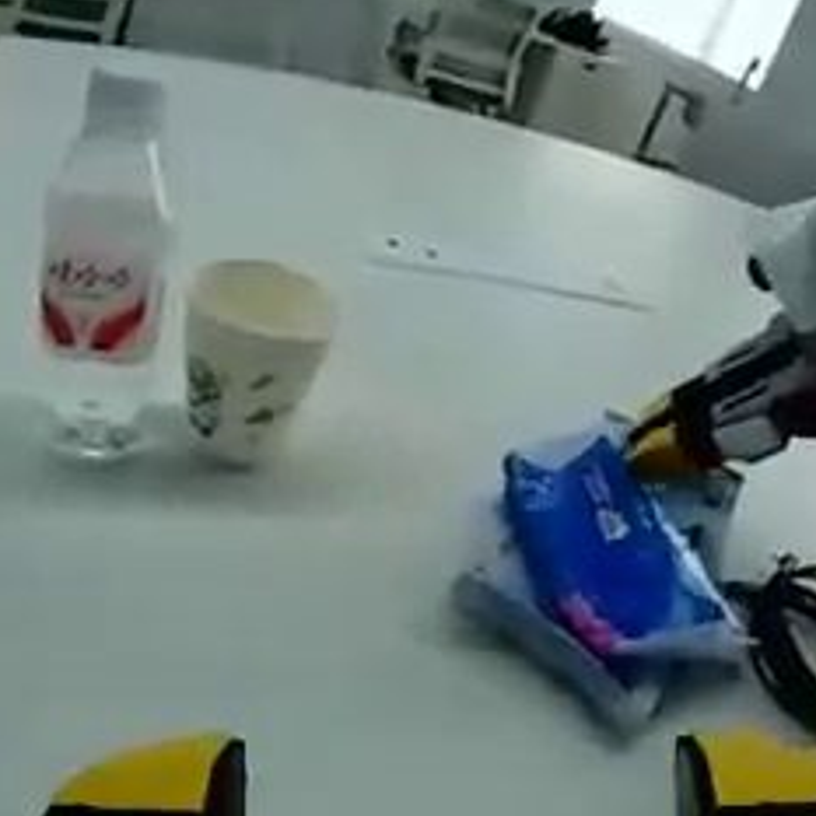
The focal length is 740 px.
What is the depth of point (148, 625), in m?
0.260
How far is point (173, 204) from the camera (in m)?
0.540
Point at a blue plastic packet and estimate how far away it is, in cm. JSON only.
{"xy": [625, 583], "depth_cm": 33.4}
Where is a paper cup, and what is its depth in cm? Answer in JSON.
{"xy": [257, 393], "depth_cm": 31.7}
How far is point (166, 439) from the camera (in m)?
0.342
